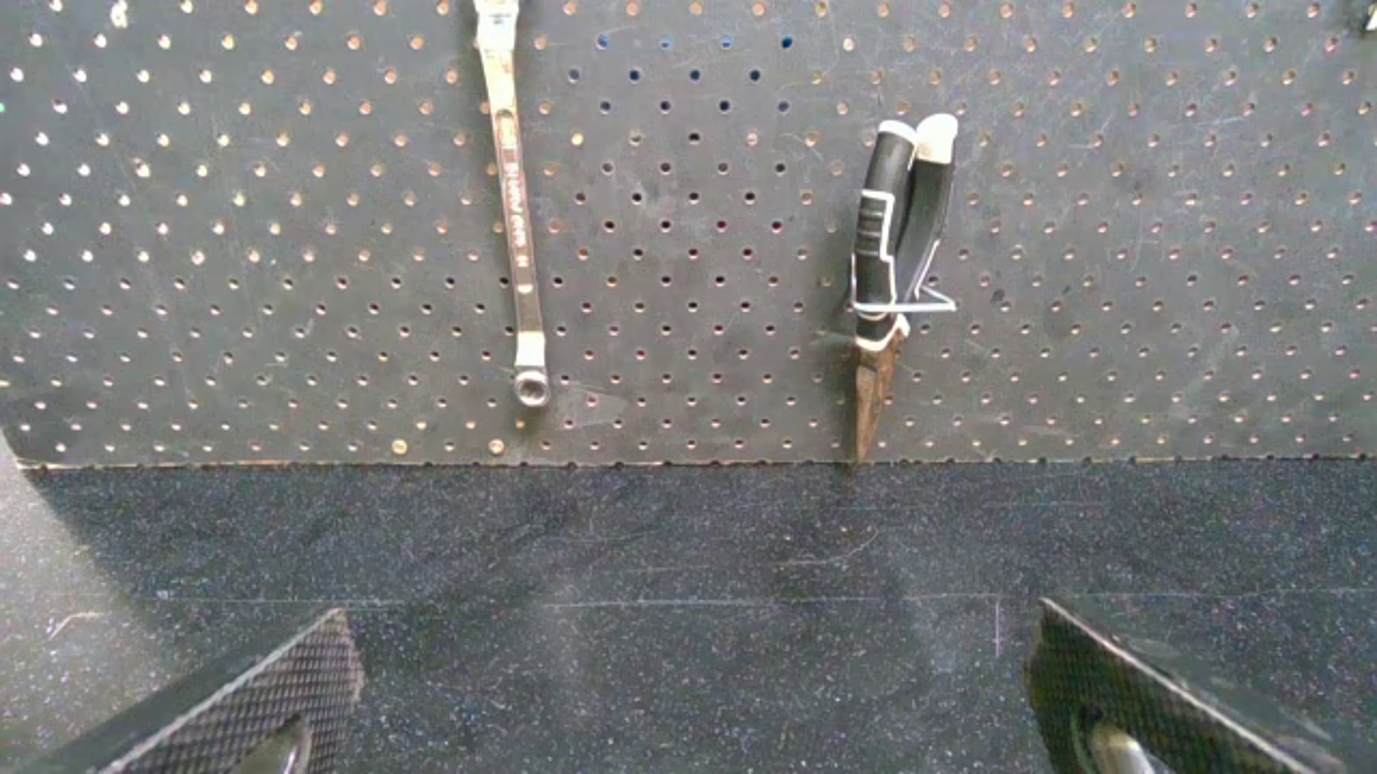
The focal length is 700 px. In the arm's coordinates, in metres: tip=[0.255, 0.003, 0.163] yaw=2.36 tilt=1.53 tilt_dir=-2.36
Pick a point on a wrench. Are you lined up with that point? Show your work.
Wrench: pixel (513, 216)
Spot straight below the gripper: below the image
Offset right in the image: about -0.087 m
Offset up in the image: about 0.239 m
Image right, in the arm's axes = (cos(yaw), sin(yaw)) = (cos(2.36), sin(2.36)) = (-0.710, 0.704)
Image up, in the arm's axes = (-sin(yaw), cos(yaw)) = (-0.704, -0.710)
Move = offset right * image right + offset up * image up = -0.087 * (-0.710, 0.704) + 0.239 * (-0.704, -0.710) = (-0.106, -0.231) m
Target = tip + move = (0.255, 0.003) + (-0.106, -0.231) = (0.149, -0.228) m
Distance to move = sqrt((-0.106)^2 + (-0.231)^2) = 0.254 m
Lined up (within 0.02 m)? 0.254 >= 0.02, so no
